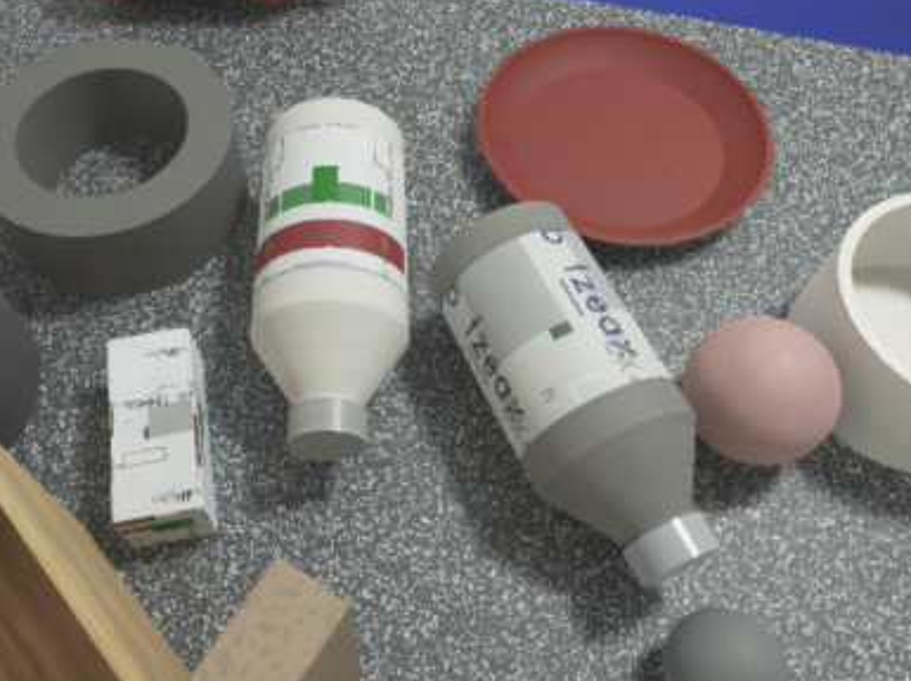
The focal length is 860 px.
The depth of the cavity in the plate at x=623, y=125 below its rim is 13 mm.
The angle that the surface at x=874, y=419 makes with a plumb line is 0°.
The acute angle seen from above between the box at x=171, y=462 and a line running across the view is 77°.
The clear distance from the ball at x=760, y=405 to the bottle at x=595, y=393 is 5 mm.
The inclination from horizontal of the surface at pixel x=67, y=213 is 0°.
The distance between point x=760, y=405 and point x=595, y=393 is 63 mm.
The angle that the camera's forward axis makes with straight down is 29°.
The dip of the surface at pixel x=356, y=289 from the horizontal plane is 21°.
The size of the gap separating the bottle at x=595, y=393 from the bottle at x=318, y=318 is 8 mm.
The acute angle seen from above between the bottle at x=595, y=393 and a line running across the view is 65°.
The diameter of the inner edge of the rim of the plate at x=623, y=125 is 136 mm.
